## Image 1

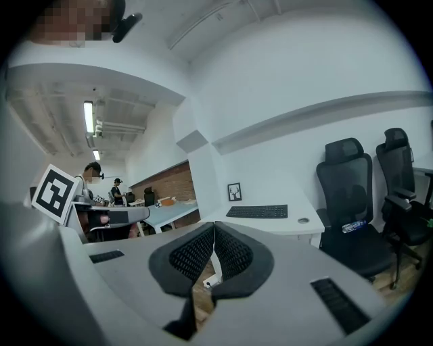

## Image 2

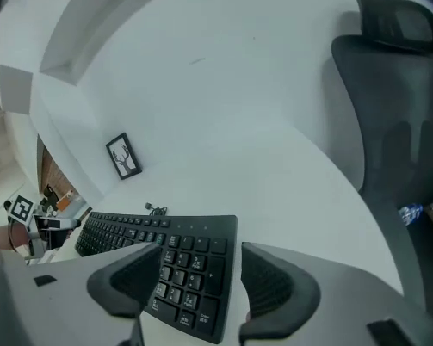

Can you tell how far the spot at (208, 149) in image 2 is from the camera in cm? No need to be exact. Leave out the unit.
45
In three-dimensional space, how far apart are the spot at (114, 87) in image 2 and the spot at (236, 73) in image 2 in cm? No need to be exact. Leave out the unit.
47
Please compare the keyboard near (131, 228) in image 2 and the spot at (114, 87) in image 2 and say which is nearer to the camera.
keyboard near (131, 228) in image 2
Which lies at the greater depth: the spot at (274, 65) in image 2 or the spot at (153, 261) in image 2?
spot at (274, 65) in image 2
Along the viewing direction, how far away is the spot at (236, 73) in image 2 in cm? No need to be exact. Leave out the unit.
33
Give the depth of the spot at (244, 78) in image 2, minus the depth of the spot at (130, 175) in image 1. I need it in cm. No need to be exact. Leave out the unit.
-337
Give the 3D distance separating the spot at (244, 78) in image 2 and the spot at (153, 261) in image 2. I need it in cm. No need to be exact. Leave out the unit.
44
